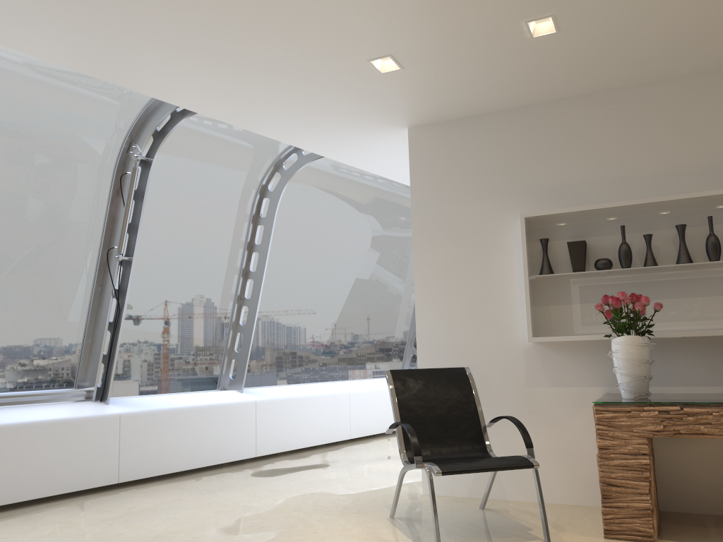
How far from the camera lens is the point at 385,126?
5.10m

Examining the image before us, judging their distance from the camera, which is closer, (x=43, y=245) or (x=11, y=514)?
(x=11, y=514)

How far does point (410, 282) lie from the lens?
927 cm

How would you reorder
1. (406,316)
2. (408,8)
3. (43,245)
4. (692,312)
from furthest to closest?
1. (406,316)
2. (43,245)
3. (692,312)
4. (408,8)

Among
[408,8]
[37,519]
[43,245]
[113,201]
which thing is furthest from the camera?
[113,201]

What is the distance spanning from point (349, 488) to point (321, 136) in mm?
2909

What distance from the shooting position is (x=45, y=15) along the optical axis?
3337mm

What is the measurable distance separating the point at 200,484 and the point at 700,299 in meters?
4.15

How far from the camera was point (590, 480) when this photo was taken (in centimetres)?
427

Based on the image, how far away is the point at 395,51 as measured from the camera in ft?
12.6

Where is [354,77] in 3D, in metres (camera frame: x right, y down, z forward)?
(-0.04, -1.29, 4.20)

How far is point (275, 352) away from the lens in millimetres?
7385

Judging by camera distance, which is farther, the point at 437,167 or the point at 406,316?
the point at 406,316

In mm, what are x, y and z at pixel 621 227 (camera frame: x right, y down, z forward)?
(1746, -291, 4201)

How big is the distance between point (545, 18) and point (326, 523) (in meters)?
3.32

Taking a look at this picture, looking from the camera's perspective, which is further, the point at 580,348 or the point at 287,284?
the point at 287,284

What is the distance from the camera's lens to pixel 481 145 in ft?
15.9

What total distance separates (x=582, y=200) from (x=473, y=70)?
1.23 m

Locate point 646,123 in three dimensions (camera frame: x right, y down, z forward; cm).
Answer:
(199, -103, 437)

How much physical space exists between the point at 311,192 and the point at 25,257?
3.18m

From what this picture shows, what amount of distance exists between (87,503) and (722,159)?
5174 mm

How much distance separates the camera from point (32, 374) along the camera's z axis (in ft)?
17.2

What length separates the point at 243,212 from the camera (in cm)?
664
